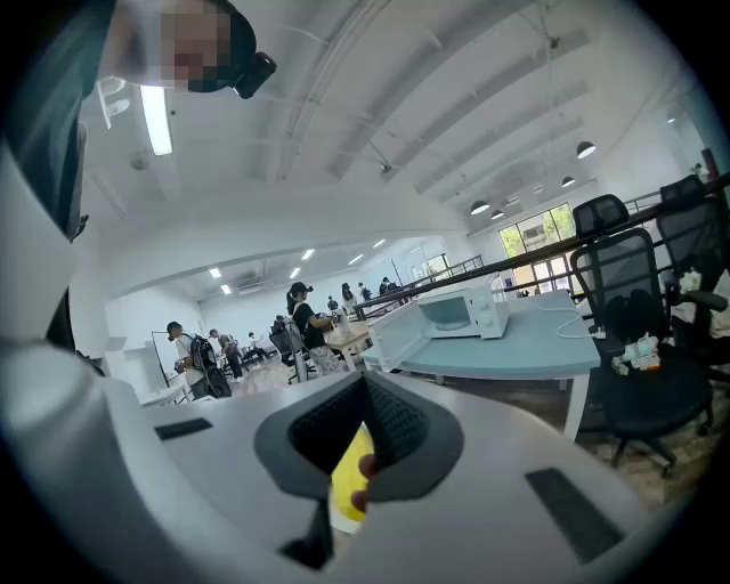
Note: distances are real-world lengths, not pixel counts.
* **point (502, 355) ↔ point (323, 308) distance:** 5.25 meters
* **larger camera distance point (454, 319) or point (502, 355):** Point (454, 319)
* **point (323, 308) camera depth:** 5.42 meters
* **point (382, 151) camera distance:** 3.04 meters
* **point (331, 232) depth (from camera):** 3.01 meters
